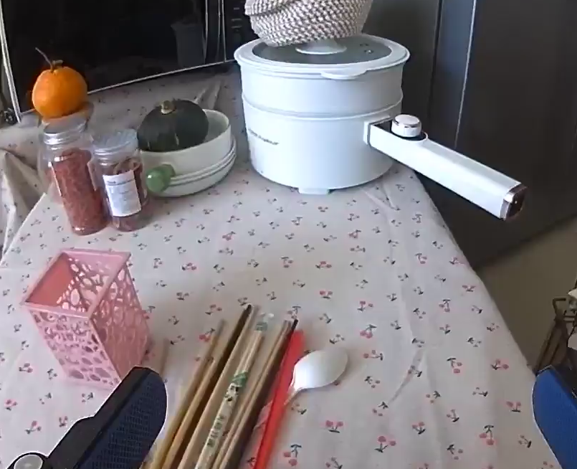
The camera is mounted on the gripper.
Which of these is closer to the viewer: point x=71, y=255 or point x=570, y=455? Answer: point x=570, y=455
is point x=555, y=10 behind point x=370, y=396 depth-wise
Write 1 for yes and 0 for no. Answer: 1
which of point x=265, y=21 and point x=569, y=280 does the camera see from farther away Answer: point x=569, y=280
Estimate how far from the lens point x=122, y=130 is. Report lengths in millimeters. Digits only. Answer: 510
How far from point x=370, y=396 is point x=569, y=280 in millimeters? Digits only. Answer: 762
